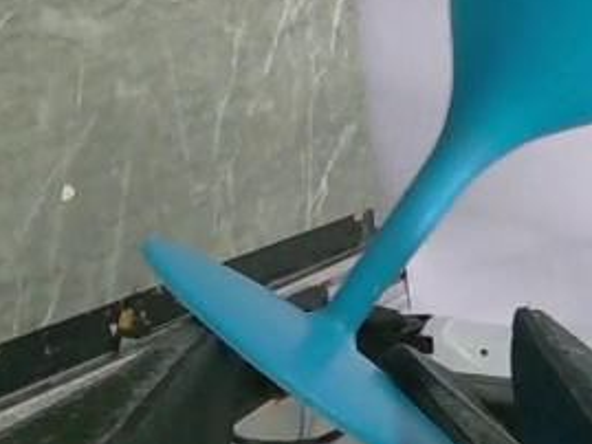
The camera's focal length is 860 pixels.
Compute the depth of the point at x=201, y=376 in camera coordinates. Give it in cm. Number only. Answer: 10.9
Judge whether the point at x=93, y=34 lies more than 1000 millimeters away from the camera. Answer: no
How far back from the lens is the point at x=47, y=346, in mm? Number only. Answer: 518
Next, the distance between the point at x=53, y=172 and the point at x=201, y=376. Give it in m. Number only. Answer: 0.426
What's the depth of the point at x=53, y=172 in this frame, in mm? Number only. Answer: 513
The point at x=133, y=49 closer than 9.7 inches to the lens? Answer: no
